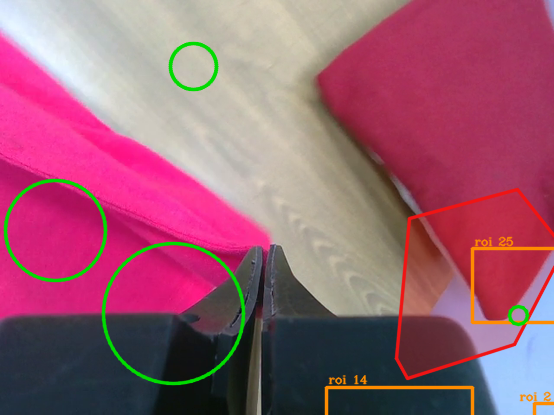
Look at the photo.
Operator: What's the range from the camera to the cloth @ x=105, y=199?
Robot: About 18.4 cm
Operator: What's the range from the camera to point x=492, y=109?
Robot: About 27.1 cm
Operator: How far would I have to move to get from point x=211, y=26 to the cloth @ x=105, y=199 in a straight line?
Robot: About 15.3 cm
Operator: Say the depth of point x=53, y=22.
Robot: About 20.8 cm
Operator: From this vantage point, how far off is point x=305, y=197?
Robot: About 28.7 cm
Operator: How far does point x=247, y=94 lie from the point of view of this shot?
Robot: About 26.4 cm
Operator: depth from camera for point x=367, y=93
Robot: About 25.4 cm
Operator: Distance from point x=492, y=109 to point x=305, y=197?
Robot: About 16.5 cm
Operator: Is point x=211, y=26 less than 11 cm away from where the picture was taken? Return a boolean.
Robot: False
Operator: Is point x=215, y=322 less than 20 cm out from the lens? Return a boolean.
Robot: True
